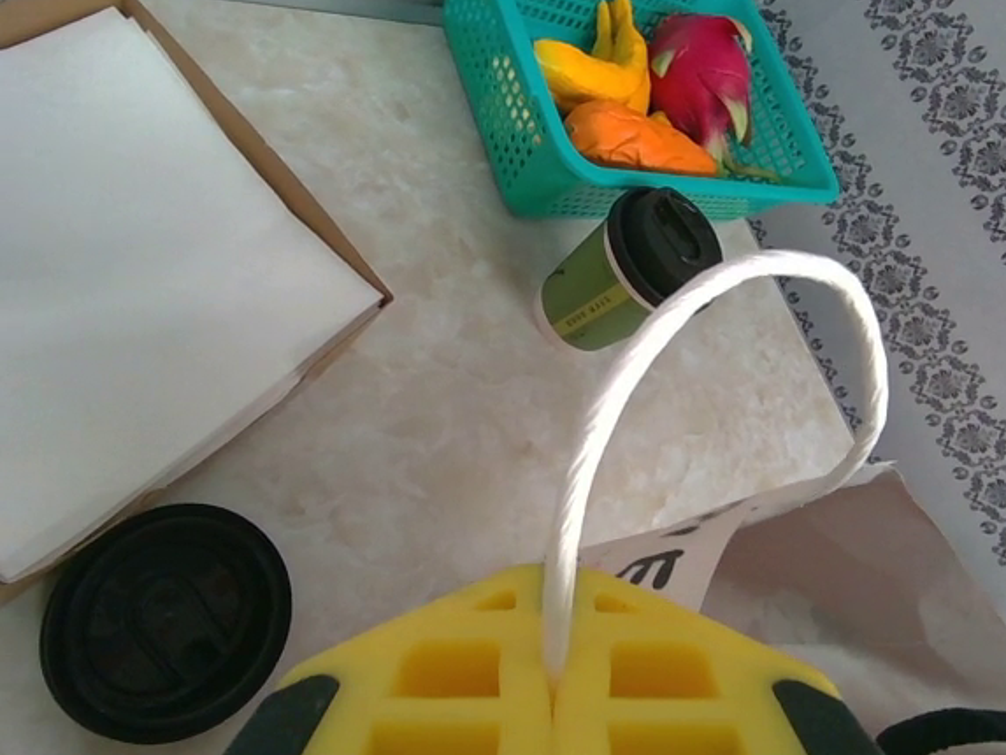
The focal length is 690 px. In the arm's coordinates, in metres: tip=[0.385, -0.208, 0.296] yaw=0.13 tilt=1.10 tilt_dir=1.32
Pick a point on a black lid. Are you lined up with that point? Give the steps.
Black lid: pixel (165, 622)
Going straight down, the gripper lands at: (175, 694)
Error right in the image ≈ -0.010 m
Error up in the image ≈ 0.026 m
Image right, in the arm's axes = (cos(yaw), sin(yaw)) = (cos(0.13), sin(0.13)) = (0.992, 0.130)
Image up, in the arm's axes = (-sin(yaw), cos(yaw)) = (-0.130, 0.992)
Move = error right × image right + error up × image up = -0.010 × (0.992, 0.130) + 0.026 × (-0.130, 0.992) = (-0.013, 0.024) m
Goal = tip + move = (0.385, -0.208) + (-0.013, 0.024) = (0.372, -0.184) m
Distance to move = √((-0.013)² + 0.024²) = 0.027 m
Lined up (within 0.02 m)? 0.027 ≥ 0.02, so no
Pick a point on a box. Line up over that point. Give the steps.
Box: pixel (28, 16)
Going straight down, the gripper lands at: (175, 694)
Error right in the image ≈ -0.141 m
Error up in the image ≈ 0.277 m
Image right, in the arm's axes = (cos(yaw), sin(yaw)) = (cos(0.13), sin(0.13)) = (0.992, 0.130)
Image up, in the arm's axes = (-sin(yaw), cos(yaw)) = (-0.130, 0.992)
Move = error right × image right + error up × image up = -0.141 × (0.992, 0.130) + 0.277 × (-0.130, 0.992) = (-0.176, 0.256) m
Goal = tip + move = (0.385, -0.208) + (-0.176, 0.256) = (0.209, 0.048) m
Distance to move = √((-0.176)² + 0.256²) = 0.311 m
Lined up to begin with (within 0.02 m)? 0.311 ≥ 0.02, so no
